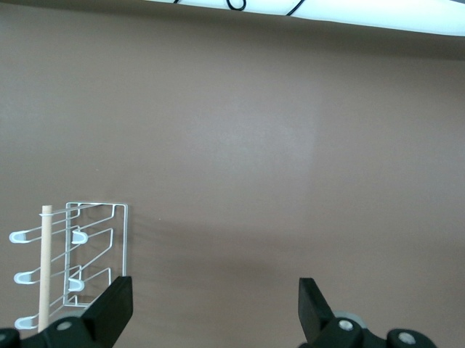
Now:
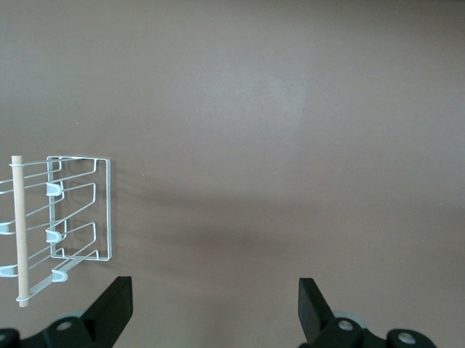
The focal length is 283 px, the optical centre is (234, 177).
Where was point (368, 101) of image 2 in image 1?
[372, 146]
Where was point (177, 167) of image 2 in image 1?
[193, 211]
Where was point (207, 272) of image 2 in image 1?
[223, 317]
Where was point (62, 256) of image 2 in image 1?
[74, 304]
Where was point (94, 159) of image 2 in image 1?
[113, 204]
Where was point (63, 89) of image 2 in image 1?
[85, 139]
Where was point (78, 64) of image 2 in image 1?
[101, 116]
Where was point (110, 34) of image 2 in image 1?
[133, 89]
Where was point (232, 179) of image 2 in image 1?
[247, 222]
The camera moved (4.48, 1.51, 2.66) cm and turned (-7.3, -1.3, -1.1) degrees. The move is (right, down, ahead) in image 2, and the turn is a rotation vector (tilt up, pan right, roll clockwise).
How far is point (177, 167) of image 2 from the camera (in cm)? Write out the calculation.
In image 1: (193, 211)
Lens distortion: small
Corrected for the turn = (193, 211) rotated by (7.3, 1.3, 1.1) degrees = (200, 174)
Parallax in x = 200 - 177 = 23 px
Pixels from centre = 200 - 234 = -34 px
Depth = (focal length × move right - pixels from centre × move ahead) / parallax = (283 × 4.48 - (-34) × 2.66) / 23 = (1267.84 - (-90.44)) / 23 = 1358.28 / 23 = 59.1 cm
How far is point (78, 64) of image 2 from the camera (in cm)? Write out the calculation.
In image 1: (101, 116)
Lens distortion: small
Corrected for the turn = (101, 116) rotated by (7.3, 1.3, 1.1) degrees = (106, 75)
Parallax in x = 106 - 78 = 28 px
Pixels from centre = 106 - 234 = -128 px
Depth = (focal length × move right - pixels from centre × move ahead) / parallax = (283 × 4.48 - (-128) × 2.66) / 28 = (1267.84 - (-340.48)) / 28 = 1608.32 / 28 = 57.4 cm
